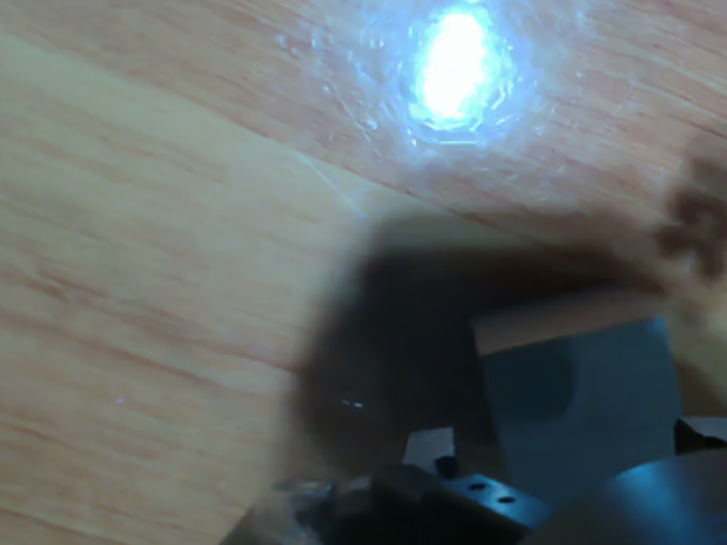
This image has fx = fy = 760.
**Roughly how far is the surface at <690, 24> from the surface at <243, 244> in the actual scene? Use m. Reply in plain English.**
They're about 0.190 m apart.

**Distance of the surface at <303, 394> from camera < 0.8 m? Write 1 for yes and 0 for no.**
1

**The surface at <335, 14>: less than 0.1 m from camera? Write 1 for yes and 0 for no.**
0

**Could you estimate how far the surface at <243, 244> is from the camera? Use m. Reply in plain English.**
0.304 m from the camera.

